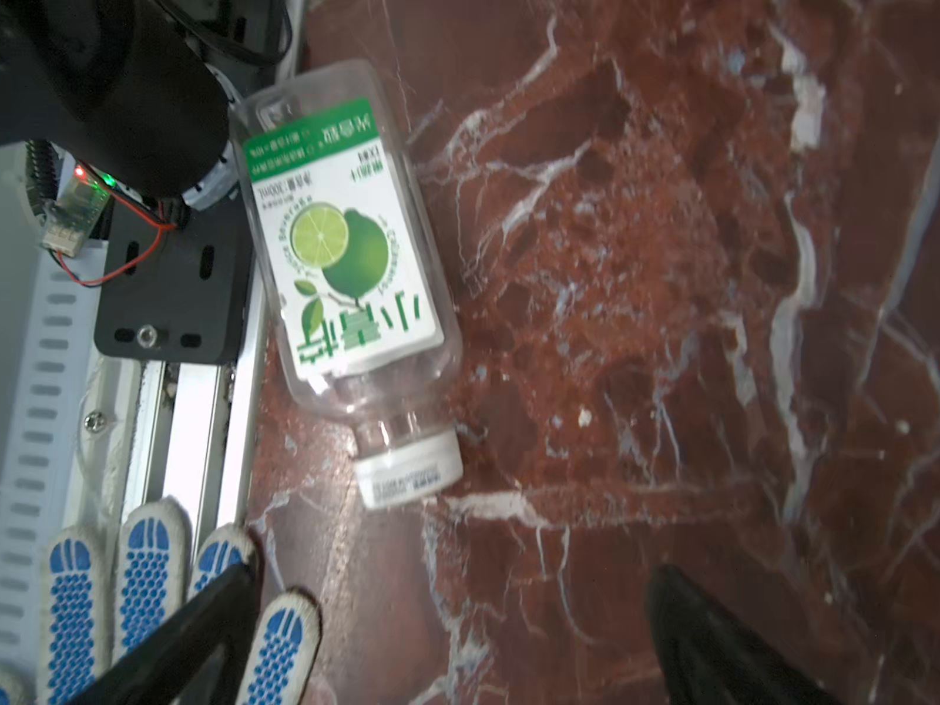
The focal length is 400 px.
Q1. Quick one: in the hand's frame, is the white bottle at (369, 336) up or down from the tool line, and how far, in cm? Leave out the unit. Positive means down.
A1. -2.9

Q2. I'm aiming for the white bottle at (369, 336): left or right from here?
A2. left

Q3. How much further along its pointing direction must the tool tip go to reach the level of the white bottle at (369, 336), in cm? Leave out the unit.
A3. 6.9

